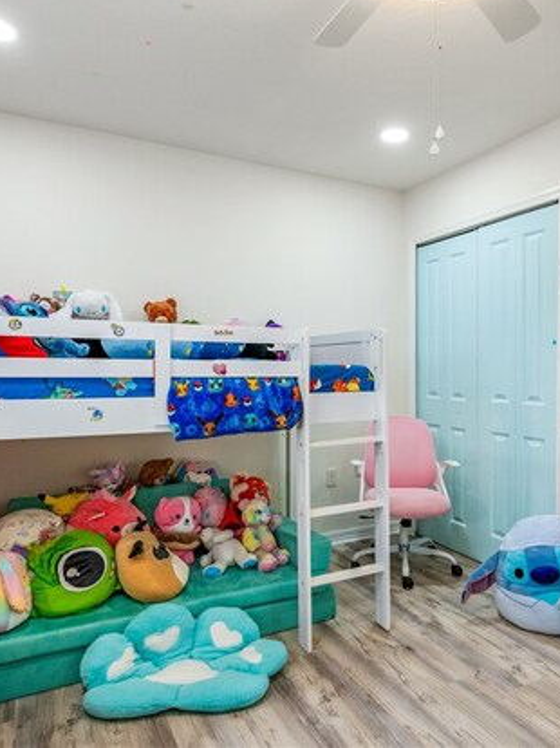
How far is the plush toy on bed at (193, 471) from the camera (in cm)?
308.7
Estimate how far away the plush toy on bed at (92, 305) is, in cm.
245.9
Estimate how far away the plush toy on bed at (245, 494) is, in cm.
299.4
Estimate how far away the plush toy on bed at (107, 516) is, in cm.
259.6
